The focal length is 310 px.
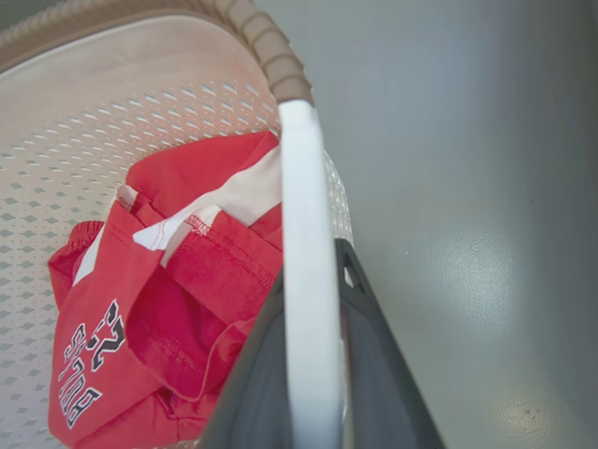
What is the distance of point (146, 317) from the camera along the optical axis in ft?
0.552

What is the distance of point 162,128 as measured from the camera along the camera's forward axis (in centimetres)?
19.7

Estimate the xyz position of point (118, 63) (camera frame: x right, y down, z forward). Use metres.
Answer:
(-0.089, -0.079, 0.149)

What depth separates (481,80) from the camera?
0.558 ft

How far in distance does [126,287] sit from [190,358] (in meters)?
0.056

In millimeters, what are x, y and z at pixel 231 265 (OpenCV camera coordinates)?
(-36, 23, 167)

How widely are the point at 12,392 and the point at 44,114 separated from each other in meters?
0.212

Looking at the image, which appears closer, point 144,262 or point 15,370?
point 144,262

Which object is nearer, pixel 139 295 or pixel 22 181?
pixel 139 295

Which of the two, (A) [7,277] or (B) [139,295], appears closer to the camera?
(B) [139,295]

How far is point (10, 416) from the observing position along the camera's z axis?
0.215m

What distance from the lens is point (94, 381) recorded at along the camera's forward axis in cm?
18.1

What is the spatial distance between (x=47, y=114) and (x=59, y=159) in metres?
0.052

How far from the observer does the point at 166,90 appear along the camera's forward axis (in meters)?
0.167

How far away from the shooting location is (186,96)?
17.0 cm

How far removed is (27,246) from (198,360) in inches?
8.08

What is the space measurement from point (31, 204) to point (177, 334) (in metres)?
0.184

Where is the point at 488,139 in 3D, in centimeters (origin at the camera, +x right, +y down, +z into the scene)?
(10.7, -4.8, 16.5)

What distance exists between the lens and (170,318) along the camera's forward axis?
17.1 cm

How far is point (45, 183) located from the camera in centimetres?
23.6

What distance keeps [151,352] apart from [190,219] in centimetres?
7.3
